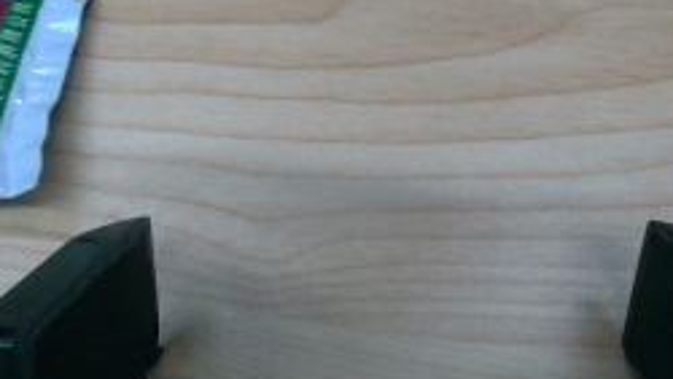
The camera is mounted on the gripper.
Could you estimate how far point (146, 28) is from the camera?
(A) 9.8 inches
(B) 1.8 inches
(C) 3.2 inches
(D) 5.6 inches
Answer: (D)
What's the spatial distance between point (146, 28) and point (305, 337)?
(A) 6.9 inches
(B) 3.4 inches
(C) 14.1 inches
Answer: (B)
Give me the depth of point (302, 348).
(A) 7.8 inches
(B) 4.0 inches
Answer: (B)
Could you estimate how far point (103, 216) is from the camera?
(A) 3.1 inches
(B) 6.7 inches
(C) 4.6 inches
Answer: (C)
